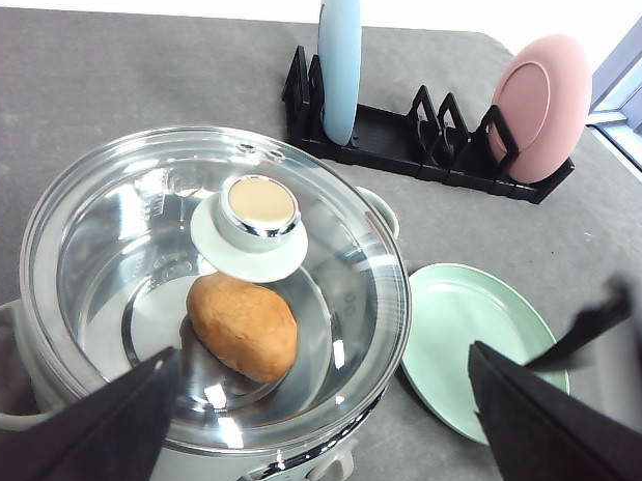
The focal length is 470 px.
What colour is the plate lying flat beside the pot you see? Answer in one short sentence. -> The plate is light green.
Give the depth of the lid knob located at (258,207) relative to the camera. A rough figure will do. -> 0.27 metres
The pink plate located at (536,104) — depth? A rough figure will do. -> 0.62 metres
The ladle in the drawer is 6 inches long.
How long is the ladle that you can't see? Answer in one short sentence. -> The ladle is 6 inches long.
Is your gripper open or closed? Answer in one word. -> Open
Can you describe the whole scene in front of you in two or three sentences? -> A pot with a clear lid stands on a grey surface, and a rounded orange-brown item can be seen inside it. A green plate lies flat beside the pot. Behind them, a black rack holds a blue plate and a pink plate upright.
